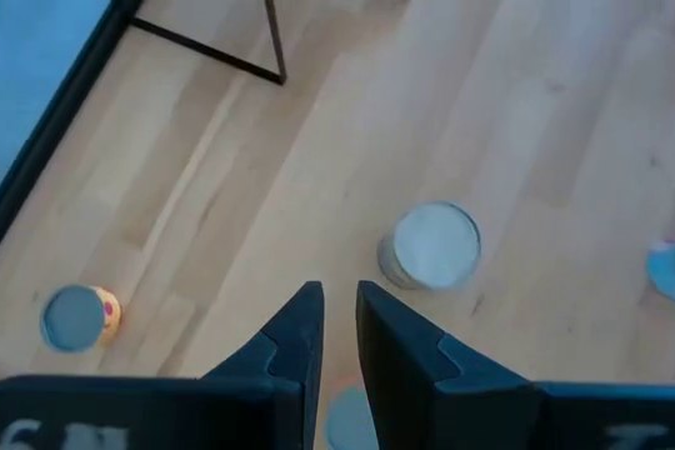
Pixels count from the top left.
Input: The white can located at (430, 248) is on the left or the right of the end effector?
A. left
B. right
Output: B
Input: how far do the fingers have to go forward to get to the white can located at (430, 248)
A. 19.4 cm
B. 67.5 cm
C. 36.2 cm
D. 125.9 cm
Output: A
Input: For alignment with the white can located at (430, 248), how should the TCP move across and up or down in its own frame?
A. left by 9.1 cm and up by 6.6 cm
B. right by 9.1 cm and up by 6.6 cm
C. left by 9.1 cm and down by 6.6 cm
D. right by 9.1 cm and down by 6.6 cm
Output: D
